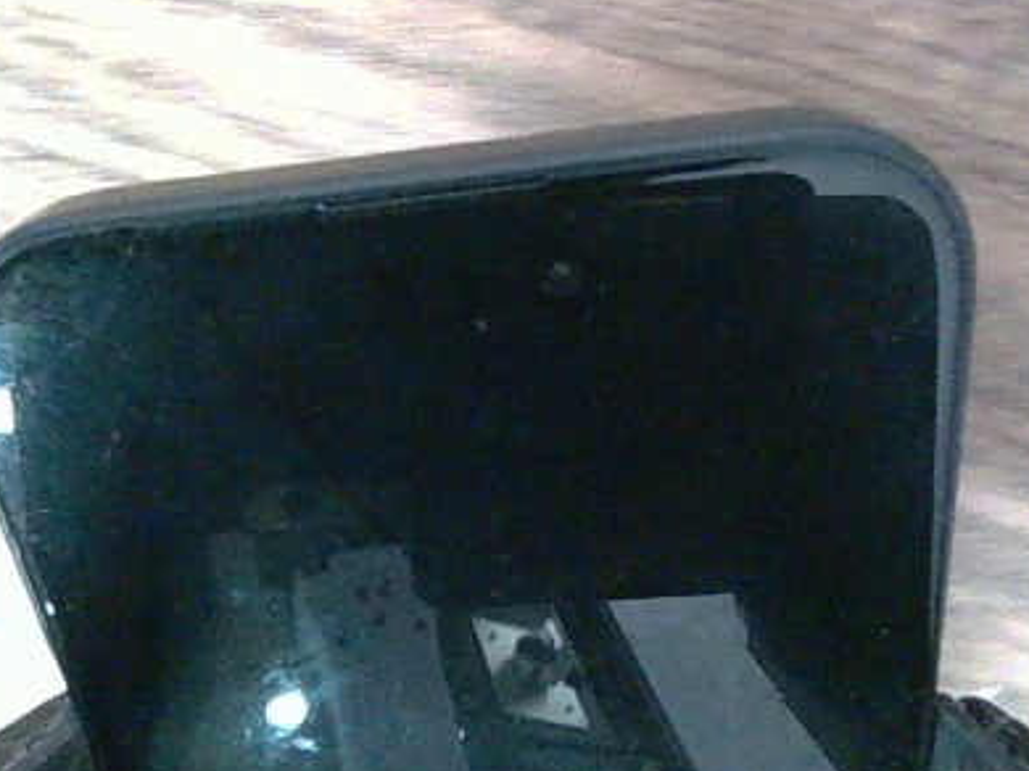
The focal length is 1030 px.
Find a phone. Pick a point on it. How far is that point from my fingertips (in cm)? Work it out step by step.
Where the fingertips would meet: pixel (523, 757), depth ~ 9.5 cm
Phone: pixel (473, 505), depth ~ 8.2 cm
Ahead = object depth - fingertip depth = 8.2 - 9.5 = -1.3 cm
Right of the fingertips ~ -0.4 cm
Down from the fingertips ~ -2.5 cm
Straight-line distance = sqrt(ahead**2 + right**2 + down**2) = sqrt((-1.3)**2 + (-0.4)**2 + (-2.5)**2) = 2.8 cm
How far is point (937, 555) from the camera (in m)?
0.082
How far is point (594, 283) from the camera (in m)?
0.076
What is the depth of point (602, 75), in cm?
12.0
